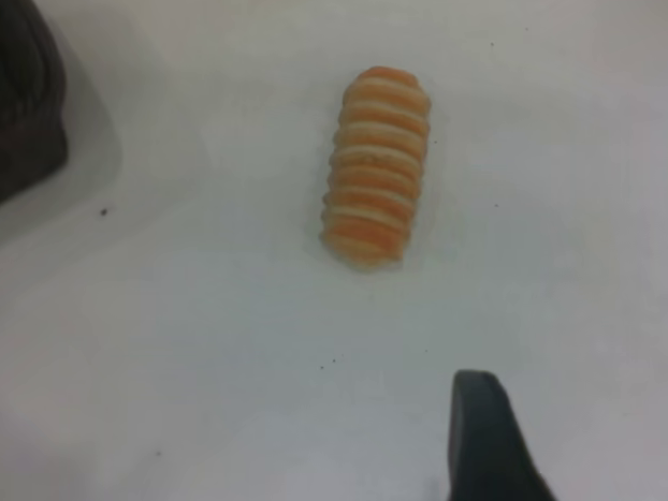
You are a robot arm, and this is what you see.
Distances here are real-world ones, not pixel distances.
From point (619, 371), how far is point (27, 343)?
37.7 cm
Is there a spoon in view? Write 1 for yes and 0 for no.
0
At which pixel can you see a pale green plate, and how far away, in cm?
No pale green plate visible
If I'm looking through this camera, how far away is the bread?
42.4 cm
